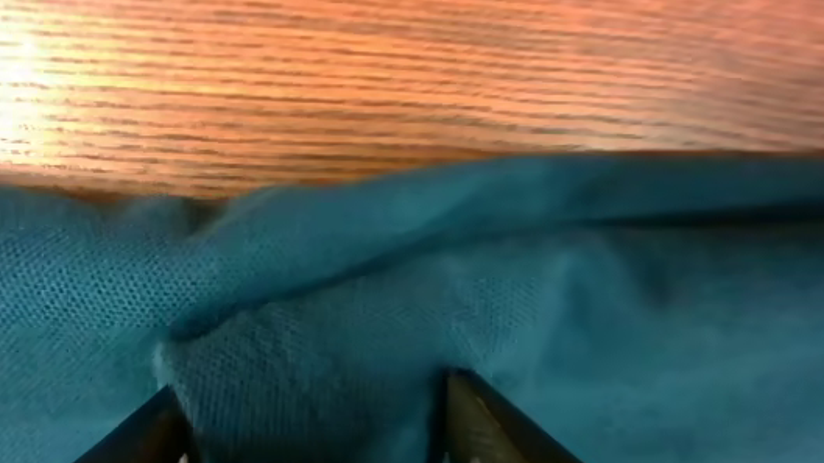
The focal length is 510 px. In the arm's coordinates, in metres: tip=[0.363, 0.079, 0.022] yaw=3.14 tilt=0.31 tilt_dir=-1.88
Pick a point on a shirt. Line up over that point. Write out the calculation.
Shirt: at (310, 365)
Where the gripper would land: (337, 393)
Error right in the picture: about -0.005 m
Error up in the picture: about 0.007 m
Picture right, in the arm's axes = (cos(yaw), sin(yaw)) = (cos(3.14), sin(3.14)) = (-1.000, 0.002)
Picture up, in the arm's axes = (-sin(yaw), cos(yaw)) = (-0.002, -1.000)
Move = error right * picture right + error up * picture up = -0.005 * (-1.000, 0.002) + 0.007 * (-0.002, -1.000) = (0.005, -0.007) m
New position = tip + move = (0.363, 0.079) + (0.005, -0.007) = (0.368, 0.072) m
Length of the move = sqrt(0.005^2 + (-0.007)^2) = 0.009 m
Lined up before moving (within 0.02 m)? 0.009 < 0.02, so yes
